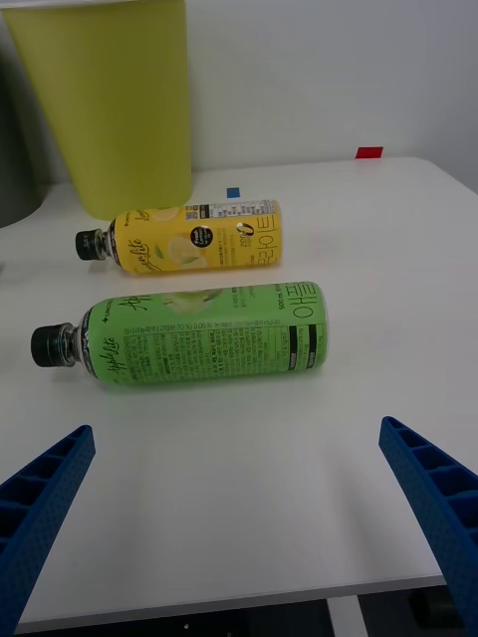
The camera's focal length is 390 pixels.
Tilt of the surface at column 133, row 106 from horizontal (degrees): 81
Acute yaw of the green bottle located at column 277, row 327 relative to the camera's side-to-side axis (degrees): 4
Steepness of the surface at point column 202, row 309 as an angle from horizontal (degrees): 17
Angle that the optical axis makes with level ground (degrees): 39
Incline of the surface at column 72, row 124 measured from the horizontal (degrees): 82
